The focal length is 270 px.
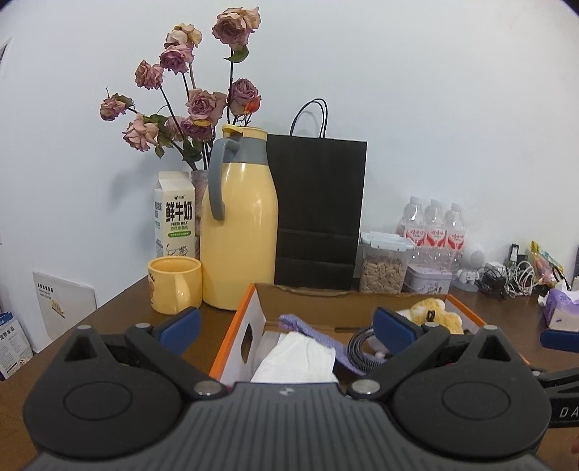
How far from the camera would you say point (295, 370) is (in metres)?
0.244

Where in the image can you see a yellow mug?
[175, 284]

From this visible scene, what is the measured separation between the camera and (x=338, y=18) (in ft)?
1.795

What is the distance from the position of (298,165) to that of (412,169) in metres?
0.311

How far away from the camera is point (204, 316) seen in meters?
0.421

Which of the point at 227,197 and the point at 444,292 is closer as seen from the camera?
the point at 227,197

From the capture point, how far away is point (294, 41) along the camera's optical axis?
1.886ft

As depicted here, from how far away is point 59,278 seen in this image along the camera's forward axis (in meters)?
0.756

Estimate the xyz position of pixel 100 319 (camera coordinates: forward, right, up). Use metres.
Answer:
(0.350, -0.304, -0.126)

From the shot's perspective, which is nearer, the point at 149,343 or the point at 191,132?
the point at 149,343

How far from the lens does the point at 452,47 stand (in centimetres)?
53.3

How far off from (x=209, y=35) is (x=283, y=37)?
216mm

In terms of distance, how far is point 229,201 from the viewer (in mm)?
414

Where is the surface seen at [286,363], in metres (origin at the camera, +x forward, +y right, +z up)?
(0.250, -0.002, -0.120)

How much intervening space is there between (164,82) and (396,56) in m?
0.648

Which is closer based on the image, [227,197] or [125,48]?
[227,197]

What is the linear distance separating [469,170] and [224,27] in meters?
0.694

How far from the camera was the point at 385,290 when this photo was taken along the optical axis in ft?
1.825
